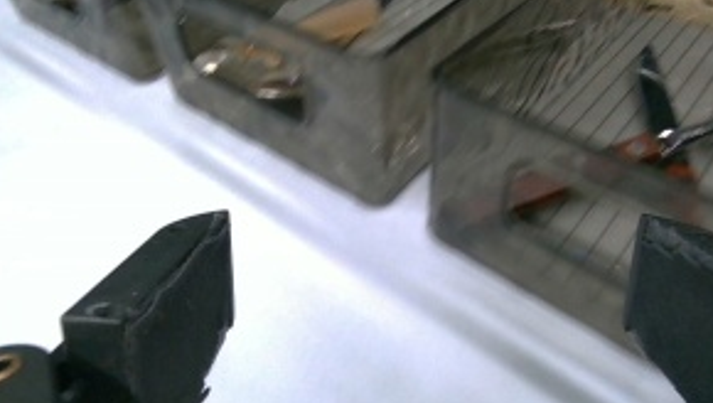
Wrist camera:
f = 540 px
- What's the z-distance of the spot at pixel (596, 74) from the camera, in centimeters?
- 28.9 cm.
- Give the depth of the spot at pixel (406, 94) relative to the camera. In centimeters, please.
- 20.4 cm.
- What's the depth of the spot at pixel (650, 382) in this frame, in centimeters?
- 17.3 cm.
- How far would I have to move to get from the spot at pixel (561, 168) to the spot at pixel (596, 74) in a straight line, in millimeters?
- 166 mm.
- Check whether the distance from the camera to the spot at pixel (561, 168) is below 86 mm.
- Nope.
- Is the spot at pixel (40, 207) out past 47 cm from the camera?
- Nope.
